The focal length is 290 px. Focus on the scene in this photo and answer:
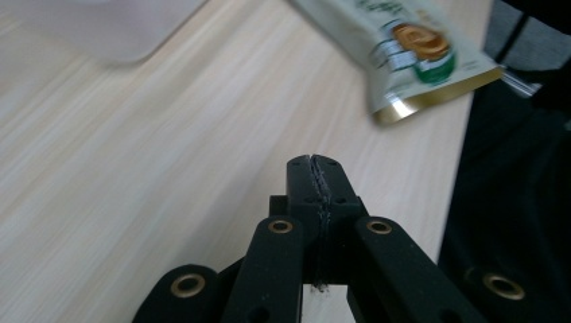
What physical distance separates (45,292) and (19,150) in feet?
0.221

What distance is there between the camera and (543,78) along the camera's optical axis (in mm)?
1218

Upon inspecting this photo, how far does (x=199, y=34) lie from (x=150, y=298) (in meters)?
0.172

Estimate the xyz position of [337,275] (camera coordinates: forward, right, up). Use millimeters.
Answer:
(79, 15, -31)

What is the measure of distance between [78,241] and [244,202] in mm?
74

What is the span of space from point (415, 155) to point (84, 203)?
181 millimetres

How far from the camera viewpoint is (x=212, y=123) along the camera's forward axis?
0.529ft

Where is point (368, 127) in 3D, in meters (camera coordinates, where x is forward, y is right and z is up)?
(0.181, 0.052, 0.021)

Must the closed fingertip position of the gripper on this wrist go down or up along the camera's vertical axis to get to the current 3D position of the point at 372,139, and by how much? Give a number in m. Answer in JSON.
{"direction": "up", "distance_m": 0.020}

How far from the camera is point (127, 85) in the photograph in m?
0.160

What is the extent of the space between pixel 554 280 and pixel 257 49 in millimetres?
276

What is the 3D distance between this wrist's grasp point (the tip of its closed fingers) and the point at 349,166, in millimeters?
61

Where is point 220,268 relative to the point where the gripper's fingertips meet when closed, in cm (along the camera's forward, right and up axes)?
(2.0, -4.0, -4.2)

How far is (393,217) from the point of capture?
16.0cm

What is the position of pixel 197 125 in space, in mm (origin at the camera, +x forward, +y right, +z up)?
(159, -47, 19)

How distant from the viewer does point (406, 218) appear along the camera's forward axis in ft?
0.528

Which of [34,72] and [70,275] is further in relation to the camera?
[34,72]

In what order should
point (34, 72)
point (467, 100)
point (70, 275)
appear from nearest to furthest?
point (70, 275) → point (34, 72) → point (467, 100)

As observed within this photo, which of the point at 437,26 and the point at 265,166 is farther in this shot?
the point at 437,26

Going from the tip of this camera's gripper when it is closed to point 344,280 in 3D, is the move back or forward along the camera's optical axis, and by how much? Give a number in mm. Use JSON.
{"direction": "back", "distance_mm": 33}

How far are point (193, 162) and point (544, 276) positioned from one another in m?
0.272

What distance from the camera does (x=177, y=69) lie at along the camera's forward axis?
171 millimetres

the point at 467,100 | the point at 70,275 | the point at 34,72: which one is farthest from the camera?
the point at 467,100

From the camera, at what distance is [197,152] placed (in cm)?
15.3

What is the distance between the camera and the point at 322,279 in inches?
3.13

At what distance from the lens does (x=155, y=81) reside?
16.4cm

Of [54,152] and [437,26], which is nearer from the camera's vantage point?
[54,152]
